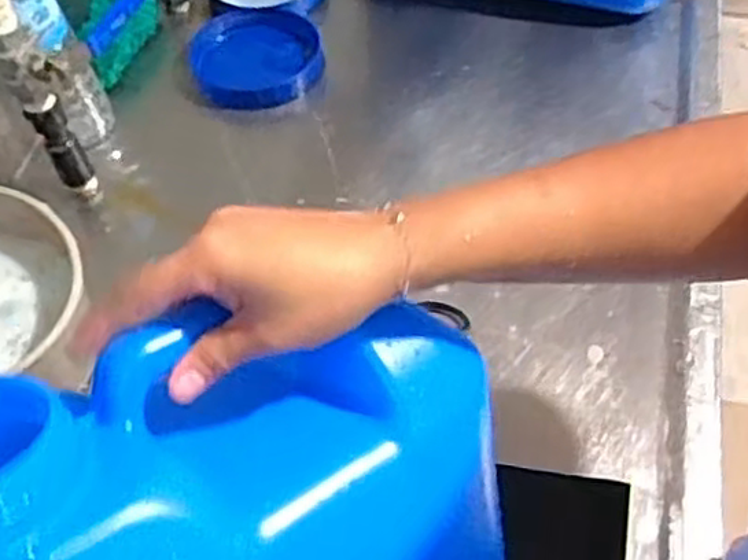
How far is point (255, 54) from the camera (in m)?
0.840
